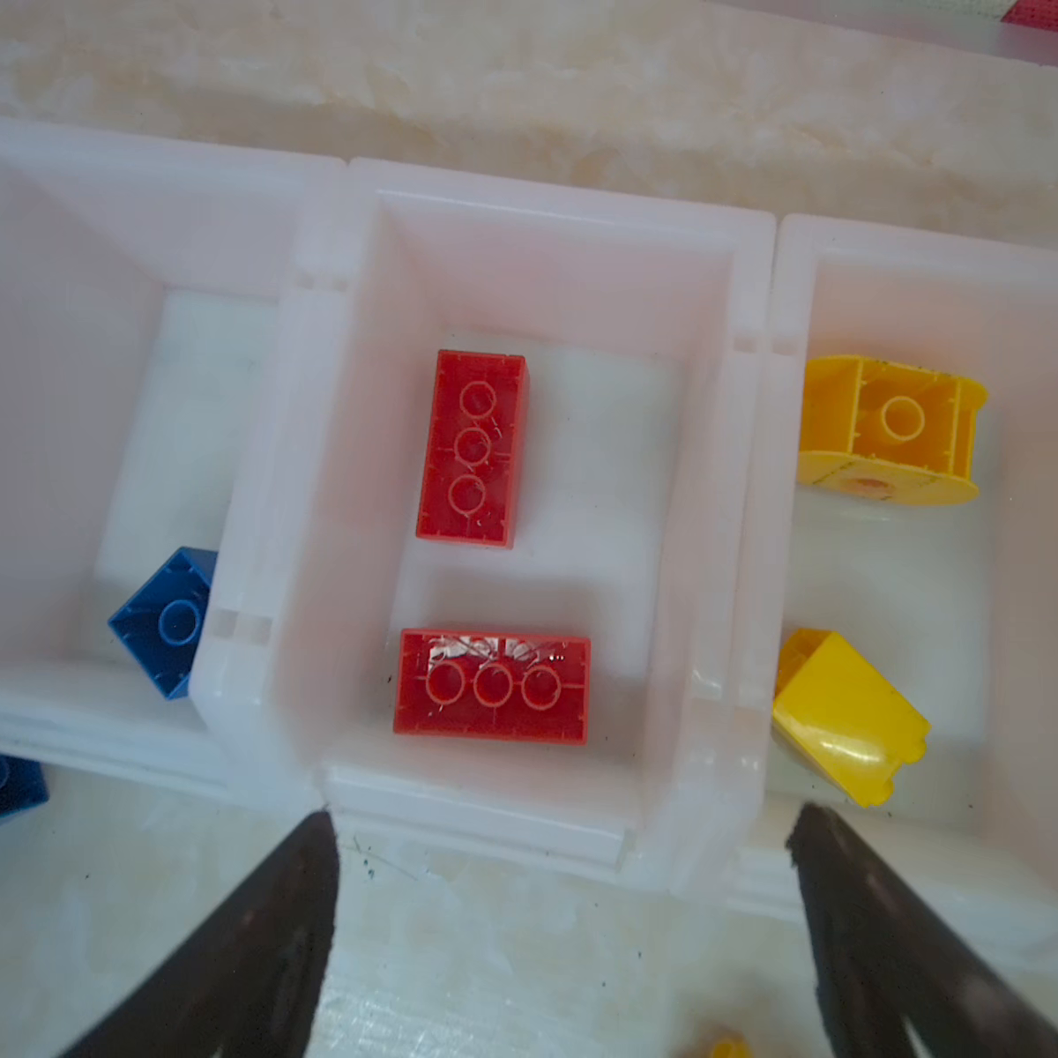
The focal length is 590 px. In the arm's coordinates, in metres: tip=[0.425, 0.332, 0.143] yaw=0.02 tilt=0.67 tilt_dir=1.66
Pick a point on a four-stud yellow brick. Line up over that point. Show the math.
Four-stud yellow brick: pixel (849, 721)
Where the gripper would land: (576, 736)
Error right in the image ≈ 0.083 m
Error up in the image ≈ 0.005 m
Image right, in the arm's axes = (cos(yaw), sin(yaw)) = (cos(0.02), sin(0.02)) = (1.000, 0.020)
Image up, in the arm's axes = (-sin(yaw), cos(yaw)) = (-0.020, 1.000)
Move = error right × image right + error up × image up = 0.083 × (1.000, 0.020) + 0.005 × (-0.020, 1.000) = (0.083, 0.007) m
Target = tip + move = (0.425, 0.332) + (0.083, 0.007) = (0.508, 0.339) m
Length of the move = √(0.083² + 0.007²) = 0.083 m
Lined up already (within 0.02 m)? 0.083 ≥ 0.02, so no
